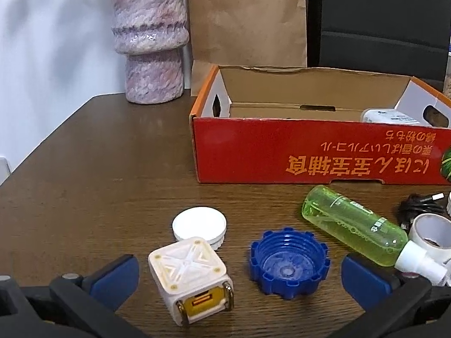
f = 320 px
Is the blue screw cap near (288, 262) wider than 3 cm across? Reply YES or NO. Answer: YES.
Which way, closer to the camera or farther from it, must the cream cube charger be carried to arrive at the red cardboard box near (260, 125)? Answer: farther
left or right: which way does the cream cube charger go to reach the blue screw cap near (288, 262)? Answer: right
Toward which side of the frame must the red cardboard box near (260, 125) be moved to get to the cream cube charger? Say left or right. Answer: left
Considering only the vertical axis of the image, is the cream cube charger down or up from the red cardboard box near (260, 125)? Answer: down
